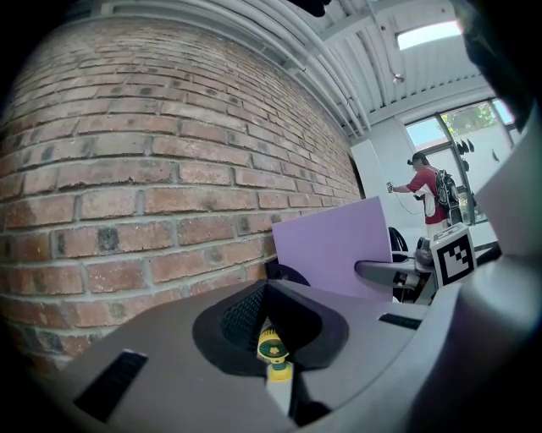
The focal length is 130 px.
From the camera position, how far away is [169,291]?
165 mm

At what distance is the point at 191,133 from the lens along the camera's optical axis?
0.775ft

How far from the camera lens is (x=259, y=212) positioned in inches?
12.74

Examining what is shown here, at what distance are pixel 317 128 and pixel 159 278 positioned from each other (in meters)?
1.127

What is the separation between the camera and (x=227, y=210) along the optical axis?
0.878 feet

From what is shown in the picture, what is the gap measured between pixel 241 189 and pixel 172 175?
0.154 meters

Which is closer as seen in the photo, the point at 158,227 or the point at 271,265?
the point at 158,227

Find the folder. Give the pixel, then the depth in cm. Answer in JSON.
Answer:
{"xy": [339, 246], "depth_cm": 21.2}

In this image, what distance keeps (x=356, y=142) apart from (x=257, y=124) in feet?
9.130

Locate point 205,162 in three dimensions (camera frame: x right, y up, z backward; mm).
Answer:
(-141, 117, -251)

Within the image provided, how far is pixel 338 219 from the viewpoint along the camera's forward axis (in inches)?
8.46

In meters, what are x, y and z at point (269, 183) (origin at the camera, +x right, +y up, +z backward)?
(0.000, 0.097, -0.368)

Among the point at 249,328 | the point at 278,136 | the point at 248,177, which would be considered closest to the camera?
the point at 249,328

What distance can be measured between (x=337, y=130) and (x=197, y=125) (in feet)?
6.204

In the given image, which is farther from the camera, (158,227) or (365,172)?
(365,172)

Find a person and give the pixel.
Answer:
(421, 189)

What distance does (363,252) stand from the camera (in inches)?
7.33

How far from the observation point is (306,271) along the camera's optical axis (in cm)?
25.1

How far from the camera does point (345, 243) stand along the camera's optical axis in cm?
20.6
